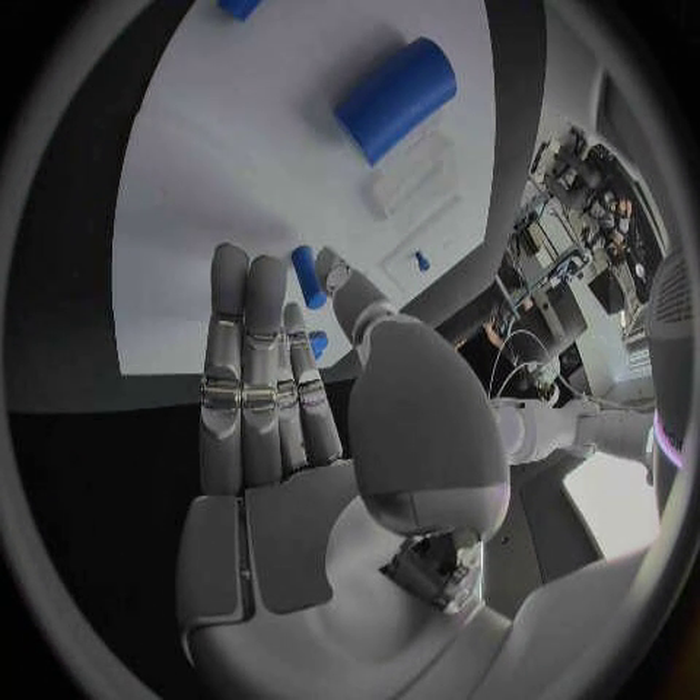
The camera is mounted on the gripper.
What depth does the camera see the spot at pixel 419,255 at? 22 cm
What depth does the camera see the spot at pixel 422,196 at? 16 cm
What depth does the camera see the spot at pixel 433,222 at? 19 cm
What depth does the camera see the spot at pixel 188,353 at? 18 cm
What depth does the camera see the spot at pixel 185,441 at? 24 cm
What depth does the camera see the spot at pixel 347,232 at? 16 cm
